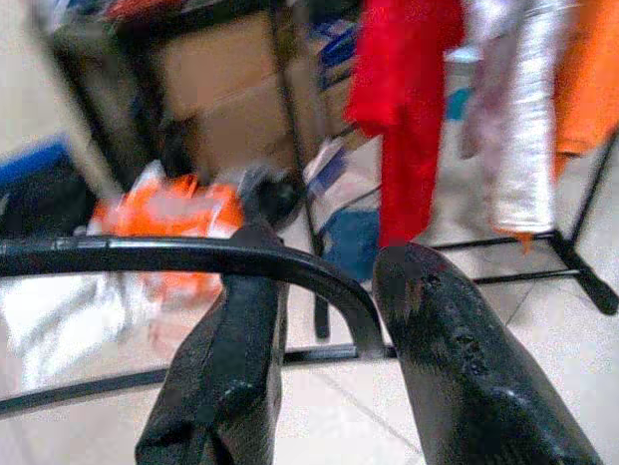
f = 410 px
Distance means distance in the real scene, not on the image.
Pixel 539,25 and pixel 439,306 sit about 63 cm from each other.
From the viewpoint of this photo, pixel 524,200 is 63 cm away.
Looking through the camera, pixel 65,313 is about 114 cm away.
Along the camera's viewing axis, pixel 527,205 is 63 cm out.
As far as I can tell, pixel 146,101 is 109 cm from the camera.
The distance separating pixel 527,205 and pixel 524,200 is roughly 1 cm.
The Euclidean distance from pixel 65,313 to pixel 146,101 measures 64 cm.
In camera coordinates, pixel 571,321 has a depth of 93 cm.
